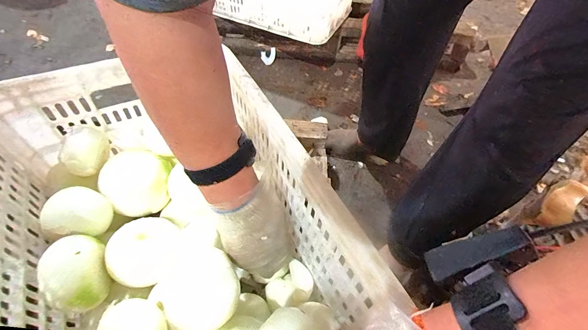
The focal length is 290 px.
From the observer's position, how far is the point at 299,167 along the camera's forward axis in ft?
1.141

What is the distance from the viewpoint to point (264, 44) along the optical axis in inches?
47.71

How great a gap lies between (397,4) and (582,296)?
1.642 feet

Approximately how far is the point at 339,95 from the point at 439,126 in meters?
0.375

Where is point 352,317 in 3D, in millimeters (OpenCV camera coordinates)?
(71, 183, 349)

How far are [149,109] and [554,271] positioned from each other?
1.011 feet

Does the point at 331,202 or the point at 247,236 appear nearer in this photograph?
the point at 331,202

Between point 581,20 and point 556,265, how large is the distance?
0.304 metres

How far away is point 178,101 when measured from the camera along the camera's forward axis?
9.77 inches

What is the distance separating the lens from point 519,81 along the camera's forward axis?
0.354 metres

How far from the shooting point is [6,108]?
1.332ft

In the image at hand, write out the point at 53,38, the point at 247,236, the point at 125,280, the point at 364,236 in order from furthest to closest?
the point at 53,38
the point at 125,280
the point at 247,236
the point at 364,236

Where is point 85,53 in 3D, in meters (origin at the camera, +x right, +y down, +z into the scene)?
(-0.837, -0.450, 1.167)

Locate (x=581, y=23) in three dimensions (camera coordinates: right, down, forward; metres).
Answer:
(0.302, -0.149, 0.305)

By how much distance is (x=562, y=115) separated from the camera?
0.352 metres

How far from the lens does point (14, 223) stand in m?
0.380

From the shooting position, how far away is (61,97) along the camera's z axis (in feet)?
1.414

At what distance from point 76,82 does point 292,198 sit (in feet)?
1.189

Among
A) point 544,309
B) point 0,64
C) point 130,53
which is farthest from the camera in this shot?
point 0,64

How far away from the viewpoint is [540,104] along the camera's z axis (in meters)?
0.349

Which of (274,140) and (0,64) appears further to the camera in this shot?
(0,64)

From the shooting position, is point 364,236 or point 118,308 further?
point 118,308

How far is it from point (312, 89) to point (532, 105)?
2.658ft
